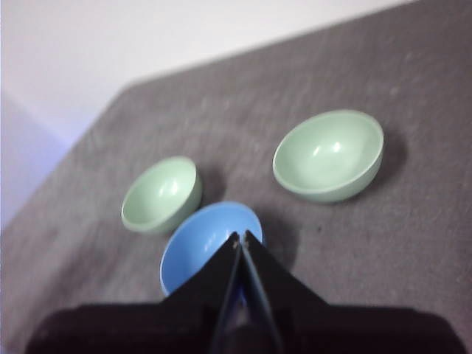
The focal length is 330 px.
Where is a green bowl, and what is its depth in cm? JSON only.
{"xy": [327, 160], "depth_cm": 46.3}
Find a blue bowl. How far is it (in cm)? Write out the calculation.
Position in the image: (199, 237)
Edge pixels: (160, 265), (255, 213)
Apparent size = √((255 − 160)² + (265 − 213)²) = 108 px
Real size ≈ 13.2 cm
Depth = focal length × real size ÷ apparent size = 330 × 13.2 ÷ 108 = 40.3 cm
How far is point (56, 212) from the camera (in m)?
0.74
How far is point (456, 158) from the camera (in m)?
0.38
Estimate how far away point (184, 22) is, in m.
0.82
